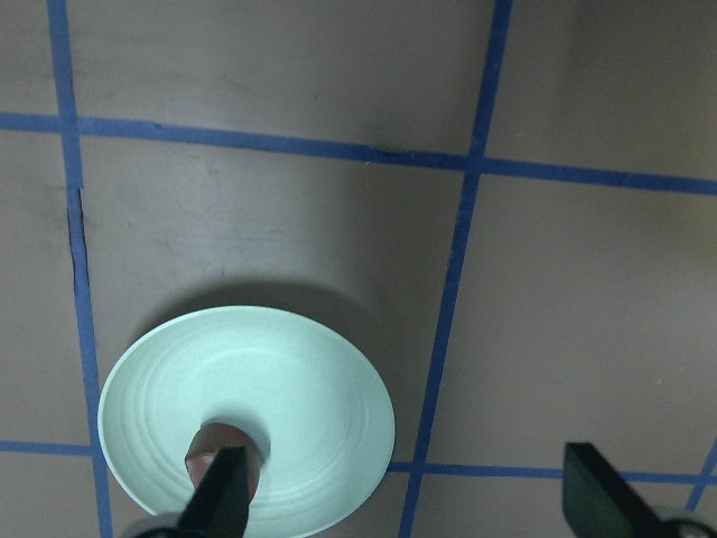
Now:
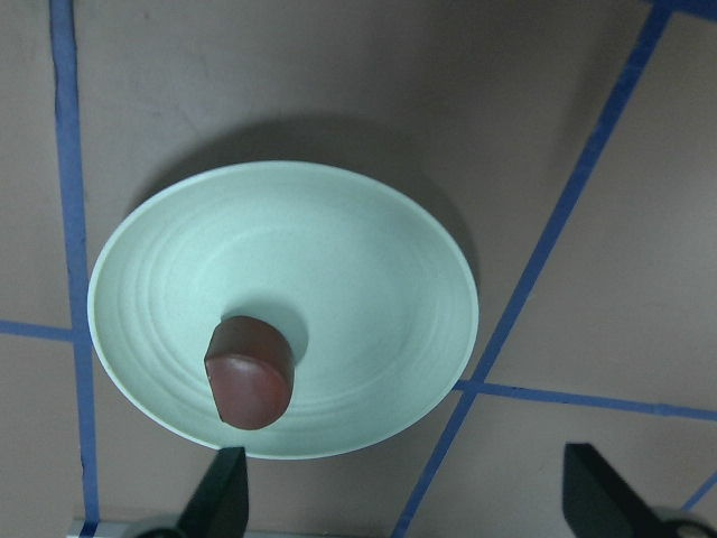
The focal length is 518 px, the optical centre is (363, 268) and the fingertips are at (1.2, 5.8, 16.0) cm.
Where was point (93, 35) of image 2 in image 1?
[96, 239]
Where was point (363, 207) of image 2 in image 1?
[292, 331]
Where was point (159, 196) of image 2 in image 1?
[145, 337]
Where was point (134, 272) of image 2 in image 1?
[132, 396]
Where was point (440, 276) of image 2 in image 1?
[361, 376]
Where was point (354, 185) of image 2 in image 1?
[281, 317]
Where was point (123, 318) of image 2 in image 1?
[126, 432]
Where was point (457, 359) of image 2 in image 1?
[387, 442]
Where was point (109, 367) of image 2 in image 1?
[116, 472]
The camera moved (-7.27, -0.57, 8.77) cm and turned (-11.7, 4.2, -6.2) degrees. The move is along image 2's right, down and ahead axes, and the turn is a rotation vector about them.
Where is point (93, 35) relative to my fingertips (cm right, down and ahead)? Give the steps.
In image 1: (96, 239)
Lens distortion: small
Corrected for the turn = (96, 239) rotated by (11.7, -4.2, 6.2) degrees = (45, 93)
Parallax in y = 93 - 35 = 58 px
Pixels from centre = 93 - 268 = -175 px
Depth = (focal length × move down - pixels from centre × move ahead) / parallax = (518 × (-0.57) - (-175) × 8.77) / 58 = (-295.26 - (-1534.75)) / 58 = 1239.49 / 58 = 21.4 cm
Right of the camera = (x - centre x) × depth / focal length = (93 - 363) × 21.4 / 518 = -11.2 cm
Down from the camera = (y - centre y) × depth / focal length = (35 - 268) × 21.4 / 518 = -9.6 cm
From the fingertips = (right, down, depth) - fingertips = (-11.2, -9.6, 21.4) - (1.2, 5.8, 16.0) = (-12.4, -15.4, 5.4) cm
Is that point where the fingertips would close? no
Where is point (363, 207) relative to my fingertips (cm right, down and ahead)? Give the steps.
In image 1: (292, 331)
Lens distortion: small
Corrected for the turn = (292, 331) rotated by (11.7, -4.2, 6.2) degrees = (252, 215)
Parallax in x = 252 - 363 = -111 px
Pixels from centre = 252 - 363 = -111 px
Depth = (focal length × move right - pixels from centre × move ahead) / parallax = (518 × (-7.27) - (-111) × 8.77) / (-111) = (-3765.86 - (-973.47)) / (-111) = -2792.39 / (-111) = 25.2 cm
Right of the camera = (x - centre x) × depth / focal length = (363 - 363) × 25.2 / 518 = 0.0 cm
Down from the camera = (y - centre y) × depth / focal length = (207 - 268) × 25.2 / 518 = -3.0 cm
From the fingertips = (right, down, depth) - fingertips = (0.0, -3.0, 25.2) - (1.2, 5.8, 16.0) = (-1.2, -8.8, 9.2) cm
Is that point where the fingertips would close? no
